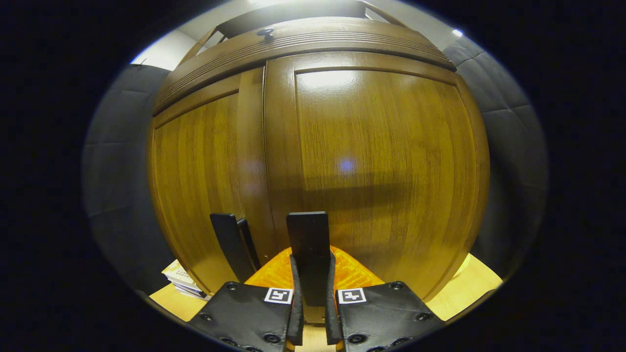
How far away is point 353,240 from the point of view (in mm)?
142

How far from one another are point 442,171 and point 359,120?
0.338 feet

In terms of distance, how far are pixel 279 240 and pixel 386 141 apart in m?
0.150

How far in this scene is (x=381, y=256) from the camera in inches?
5.57

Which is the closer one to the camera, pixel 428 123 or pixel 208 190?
pixel 428 123

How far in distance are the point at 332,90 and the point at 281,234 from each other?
0.167m

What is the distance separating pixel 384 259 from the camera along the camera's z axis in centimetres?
14.2

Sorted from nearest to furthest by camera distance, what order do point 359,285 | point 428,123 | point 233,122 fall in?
point 359,285
point 428,123
point 233,122

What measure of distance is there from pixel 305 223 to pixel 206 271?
9.60 inches

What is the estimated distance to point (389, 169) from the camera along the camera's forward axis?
5.08 inches

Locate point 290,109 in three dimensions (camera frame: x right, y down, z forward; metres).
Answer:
(-0.022, -0.073, 0.132)

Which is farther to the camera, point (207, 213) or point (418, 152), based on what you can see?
point (207, 213)

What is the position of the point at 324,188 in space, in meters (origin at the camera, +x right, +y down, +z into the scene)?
(0.009, 0.009, 0.138)

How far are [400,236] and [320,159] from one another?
0.121m

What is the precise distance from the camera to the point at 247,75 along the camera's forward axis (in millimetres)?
135

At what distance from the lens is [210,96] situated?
14.3 centimetres

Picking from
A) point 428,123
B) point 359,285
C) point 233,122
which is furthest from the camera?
point 233,122

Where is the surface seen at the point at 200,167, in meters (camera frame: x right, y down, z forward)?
(-0.138, -0.016, 0.155)

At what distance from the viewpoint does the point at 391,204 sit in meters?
0.133

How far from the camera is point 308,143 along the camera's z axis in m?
0.134

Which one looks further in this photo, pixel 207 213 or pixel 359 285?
pixel 207 213

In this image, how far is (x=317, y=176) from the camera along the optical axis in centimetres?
13.7

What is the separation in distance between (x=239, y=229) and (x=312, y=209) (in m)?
0.072
